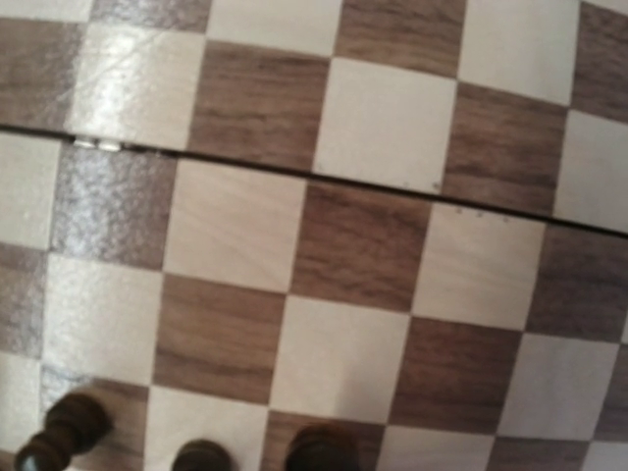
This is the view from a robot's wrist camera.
Checking: how far is the spot at pixel (495, 438) from my camera right now (cm)? 13 centimeters.
How far is the spot at pixel (151, 244) from me, looking through this camera (cm)? 12 centimeters.
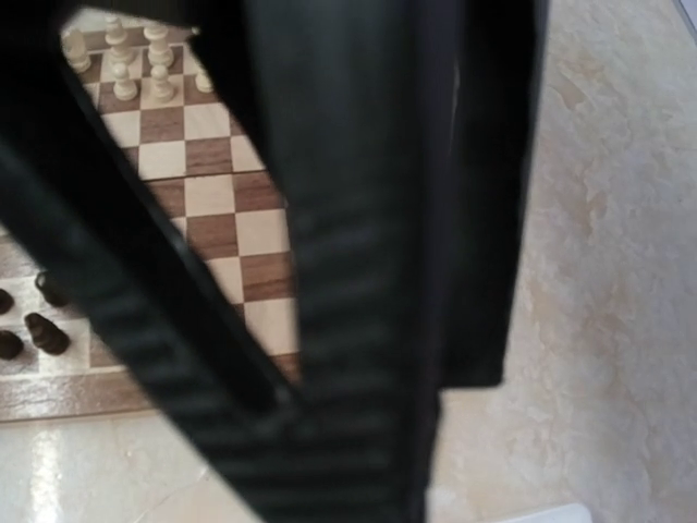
Checking: how far is the spot at pixel (49, 159) from my camera right now (cm)? 5 centimeters.
How far is the spot at pixel (554, 157) from me, looking through this camera (cm)? 43 centimeters.
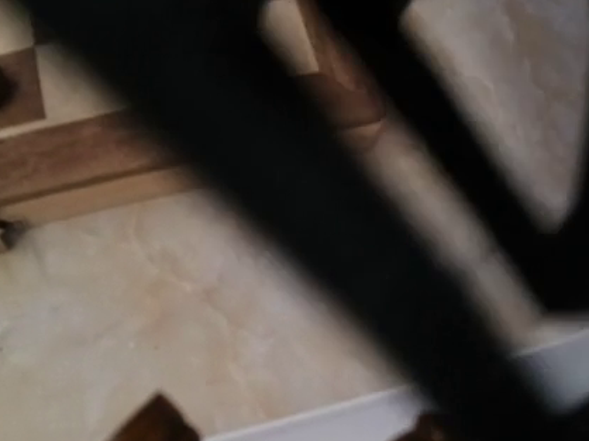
Checking: how far is the spot at pixel (141, 168) from my camera right now (cm)? 23 centimeters.
How far is the spot at pixel (464, 405) from me, looking through this camera (cm)? 6 centimeters.
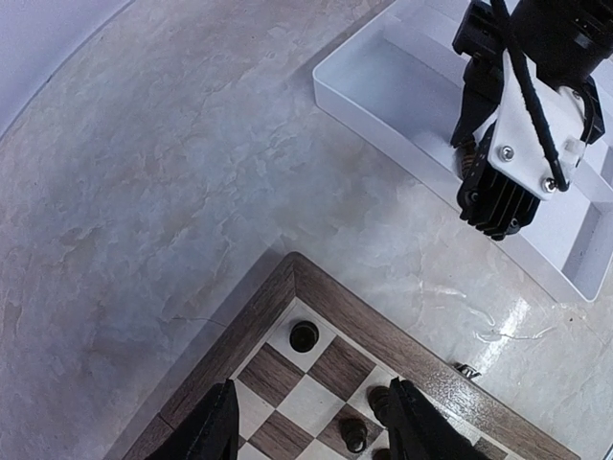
Checking: how far is the spot at pixel (484, 74) from my camera right now (cm)? 16 centimeters.
How far is the spot at pixel (506, 167) from me, looking through this camera (cm)? 12 centimeters.
